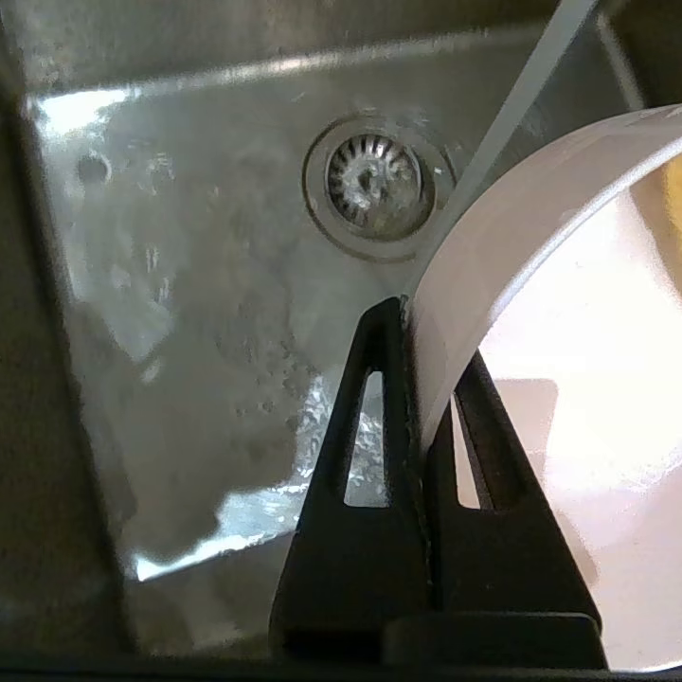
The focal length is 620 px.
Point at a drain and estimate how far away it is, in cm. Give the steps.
Pixel: (378, 173)
Edge pixels: (311, 149), (430, 216)
Apparent size = √((430 − 311)² + (216 − 149)²) = 137 px
True size ≈ 9.8 cm
Distance from the camera = focal length × true size ÷ apparent size = 620 × 9.8 ÷ 137 = 44.4 cm
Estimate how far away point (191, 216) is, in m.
0.421
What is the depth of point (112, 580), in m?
0.364
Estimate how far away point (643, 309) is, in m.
0.160
